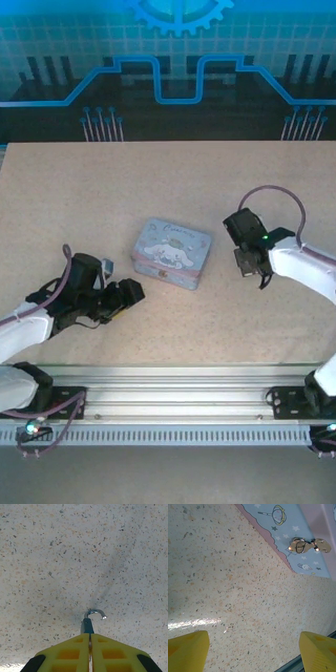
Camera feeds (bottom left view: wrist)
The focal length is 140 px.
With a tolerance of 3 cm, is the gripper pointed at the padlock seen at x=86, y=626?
Yes.
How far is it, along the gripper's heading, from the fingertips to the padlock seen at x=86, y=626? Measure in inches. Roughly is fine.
Approximately 1 in.
